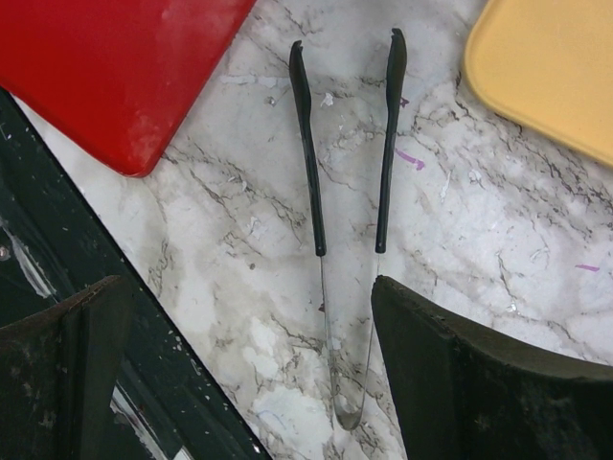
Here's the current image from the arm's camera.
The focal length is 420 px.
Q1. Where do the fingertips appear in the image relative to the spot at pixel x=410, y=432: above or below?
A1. above

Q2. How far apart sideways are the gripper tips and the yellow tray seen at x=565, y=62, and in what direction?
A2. right 17.8 cm

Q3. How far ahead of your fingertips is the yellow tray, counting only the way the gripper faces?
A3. roughly 14.4 cm

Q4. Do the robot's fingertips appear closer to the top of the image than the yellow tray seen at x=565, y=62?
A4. no

